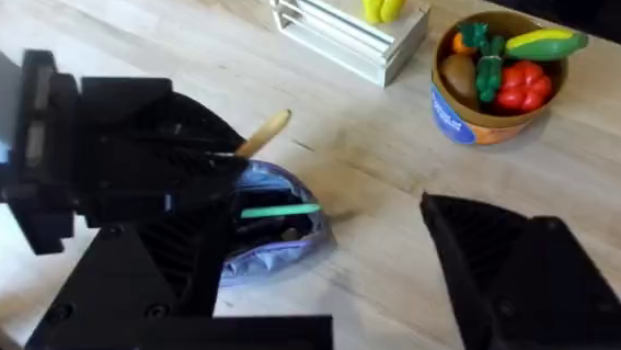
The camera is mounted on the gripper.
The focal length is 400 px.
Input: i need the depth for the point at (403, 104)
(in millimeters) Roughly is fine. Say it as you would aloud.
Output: five hundred twenty-five millimetres
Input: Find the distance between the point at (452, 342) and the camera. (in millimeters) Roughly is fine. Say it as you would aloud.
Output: four hundred twenty-three millimetres
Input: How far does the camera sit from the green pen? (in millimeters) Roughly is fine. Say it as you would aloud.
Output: four hundred twenty-four millimetres
